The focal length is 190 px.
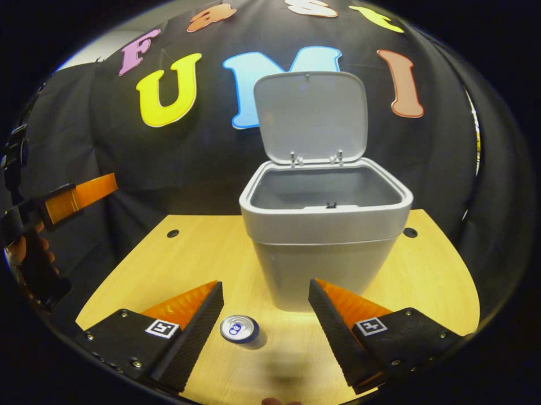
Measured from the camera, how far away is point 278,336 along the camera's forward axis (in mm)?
245

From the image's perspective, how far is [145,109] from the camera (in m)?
0.449

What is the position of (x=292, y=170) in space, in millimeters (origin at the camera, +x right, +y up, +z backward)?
(40, 66, -324)

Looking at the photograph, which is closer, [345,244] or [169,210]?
[345,244]

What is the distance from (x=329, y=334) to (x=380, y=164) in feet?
1.846

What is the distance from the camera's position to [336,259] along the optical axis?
0.615ft

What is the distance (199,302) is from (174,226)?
0.651 m

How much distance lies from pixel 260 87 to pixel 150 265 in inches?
23.96

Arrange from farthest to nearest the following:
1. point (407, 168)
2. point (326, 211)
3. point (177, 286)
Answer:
point (407, 168), point (177, 286), point (326, 211)

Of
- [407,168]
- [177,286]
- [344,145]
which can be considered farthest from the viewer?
[407,168]

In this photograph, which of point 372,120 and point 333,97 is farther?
point 372,120

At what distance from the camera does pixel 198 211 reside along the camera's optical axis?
69.1cm

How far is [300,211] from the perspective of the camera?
160 mm

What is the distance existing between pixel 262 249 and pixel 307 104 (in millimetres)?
263

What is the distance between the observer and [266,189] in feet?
1.024

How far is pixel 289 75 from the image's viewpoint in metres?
0.224

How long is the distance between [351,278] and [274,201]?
0.716ft

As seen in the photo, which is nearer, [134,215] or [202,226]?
[202,226]

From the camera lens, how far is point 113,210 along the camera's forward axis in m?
0.671

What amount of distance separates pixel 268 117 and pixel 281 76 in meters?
0.090

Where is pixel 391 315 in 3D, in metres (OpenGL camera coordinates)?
(0.067, -0.069, -0.062)

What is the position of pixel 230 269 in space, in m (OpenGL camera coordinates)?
(-0.103, -0.195, -0.427)

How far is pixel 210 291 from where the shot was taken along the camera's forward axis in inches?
4.63
